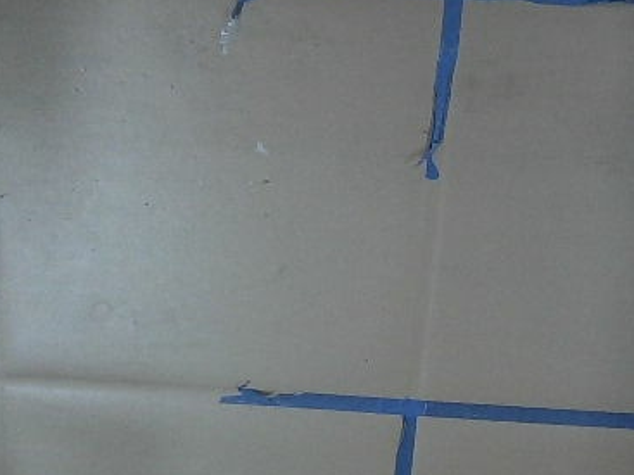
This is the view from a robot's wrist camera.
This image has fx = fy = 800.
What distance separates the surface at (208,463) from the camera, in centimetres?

49.1 cm

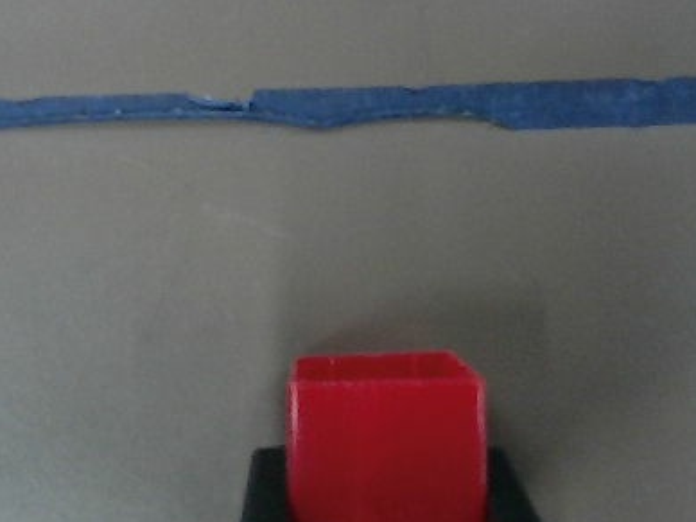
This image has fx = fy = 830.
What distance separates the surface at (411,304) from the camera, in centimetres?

16.9 cm

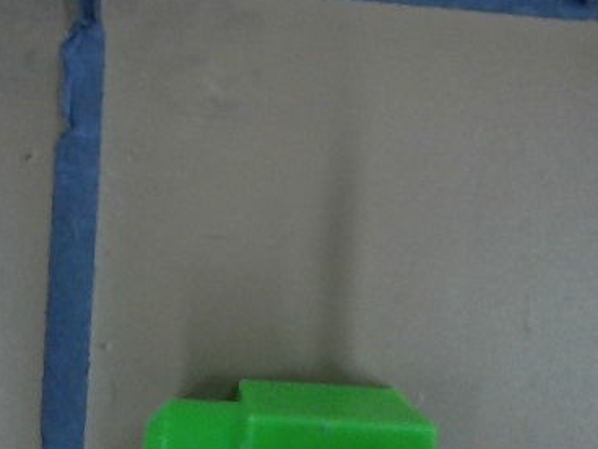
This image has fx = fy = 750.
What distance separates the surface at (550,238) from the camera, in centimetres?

18.1 cm

